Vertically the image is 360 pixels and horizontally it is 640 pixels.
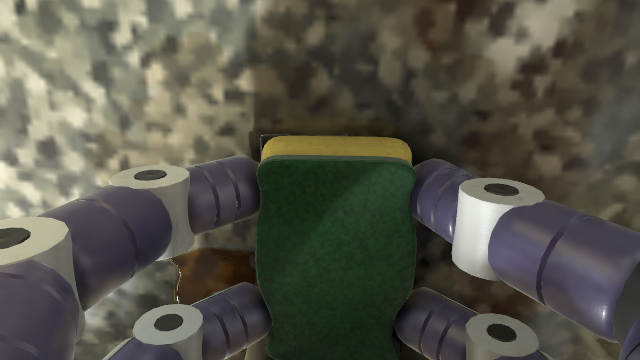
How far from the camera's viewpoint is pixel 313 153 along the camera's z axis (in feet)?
0.584

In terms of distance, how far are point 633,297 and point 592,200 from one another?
114 millimetres

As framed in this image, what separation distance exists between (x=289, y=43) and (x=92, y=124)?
3.58 inches

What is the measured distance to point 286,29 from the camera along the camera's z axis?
0.183 metres

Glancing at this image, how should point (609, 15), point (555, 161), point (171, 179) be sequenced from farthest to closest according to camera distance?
point (555, 161) → point (609, 15) → point (171, 179)

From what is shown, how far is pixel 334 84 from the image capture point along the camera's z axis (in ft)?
0.625

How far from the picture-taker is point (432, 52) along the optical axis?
18.5 centimetres

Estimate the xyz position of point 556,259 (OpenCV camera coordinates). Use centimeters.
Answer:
(6.1, 2.1, 12.2)

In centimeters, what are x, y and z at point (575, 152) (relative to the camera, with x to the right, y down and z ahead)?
(10.8, -1.2, 19.9)

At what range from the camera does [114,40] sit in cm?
18.6

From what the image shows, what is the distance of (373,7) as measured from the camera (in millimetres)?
179

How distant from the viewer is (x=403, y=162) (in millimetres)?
171

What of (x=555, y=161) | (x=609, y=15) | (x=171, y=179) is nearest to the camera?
(x=171, y=179)

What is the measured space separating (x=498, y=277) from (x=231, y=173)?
98 millimetres

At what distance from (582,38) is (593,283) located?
0.360 ft

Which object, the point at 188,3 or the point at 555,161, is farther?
the point at 555,161

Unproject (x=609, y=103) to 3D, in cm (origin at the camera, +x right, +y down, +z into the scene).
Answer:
(11.7, -3.1, 19.0)

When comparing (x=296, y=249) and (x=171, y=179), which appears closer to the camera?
(x=171, y=179)

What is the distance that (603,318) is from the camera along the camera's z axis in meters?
0.113

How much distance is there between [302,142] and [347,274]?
5.6 cm

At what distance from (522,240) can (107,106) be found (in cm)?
16.6

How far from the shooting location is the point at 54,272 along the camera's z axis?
0.105 metres

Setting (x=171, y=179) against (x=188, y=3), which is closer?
(x=171, y=179)
